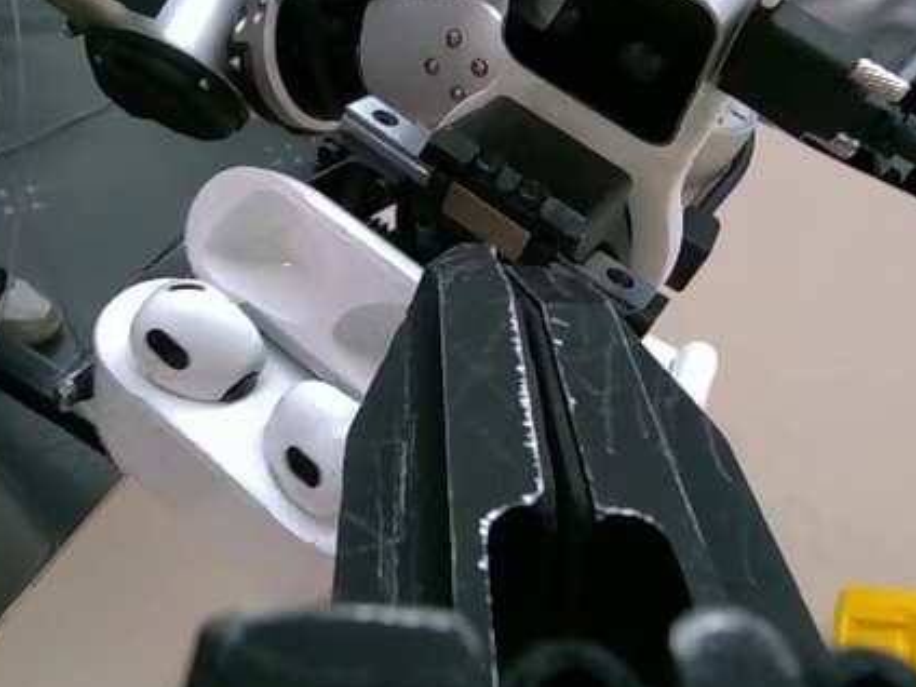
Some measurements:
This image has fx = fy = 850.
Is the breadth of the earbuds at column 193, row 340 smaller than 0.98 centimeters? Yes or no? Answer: No.
